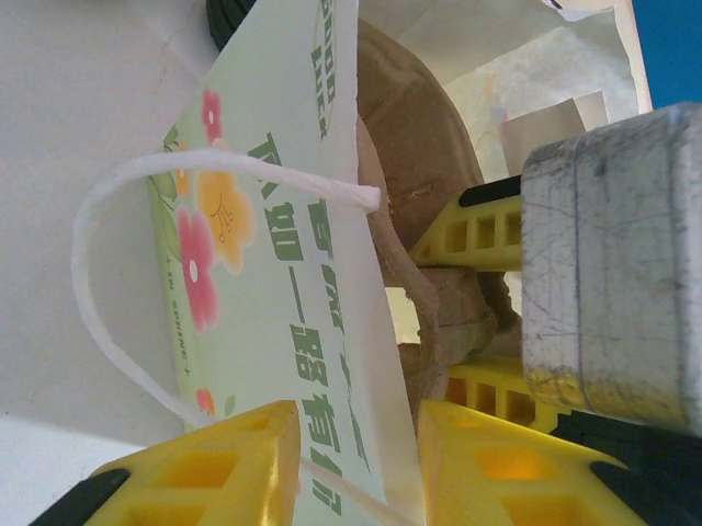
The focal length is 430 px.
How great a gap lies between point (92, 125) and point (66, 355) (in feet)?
0.490

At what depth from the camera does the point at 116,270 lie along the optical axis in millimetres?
285

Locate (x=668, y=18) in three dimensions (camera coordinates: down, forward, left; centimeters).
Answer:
(-32.1, 56.1, -41.5)

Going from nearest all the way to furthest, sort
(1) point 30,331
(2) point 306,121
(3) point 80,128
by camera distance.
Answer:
(2) point 306,121, (1) point 30,331, (3) point 80,128

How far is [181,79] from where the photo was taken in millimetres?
321

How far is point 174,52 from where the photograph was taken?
32.0 centimetres

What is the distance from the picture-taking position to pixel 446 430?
76mm

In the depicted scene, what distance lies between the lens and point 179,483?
0.066 meters

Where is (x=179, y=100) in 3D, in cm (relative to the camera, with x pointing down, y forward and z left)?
(-12.1, 31.9, 12.8)

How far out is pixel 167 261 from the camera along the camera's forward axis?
0.273 meters

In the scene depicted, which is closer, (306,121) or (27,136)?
(306,121)

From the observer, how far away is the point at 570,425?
114 millimetres

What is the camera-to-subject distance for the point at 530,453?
2.73 inches

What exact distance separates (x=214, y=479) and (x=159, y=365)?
0.254 m

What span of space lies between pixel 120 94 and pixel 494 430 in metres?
0.321

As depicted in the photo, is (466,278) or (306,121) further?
(466,278)

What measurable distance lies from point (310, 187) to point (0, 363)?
24.7 cm

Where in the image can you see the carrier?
(406,144)
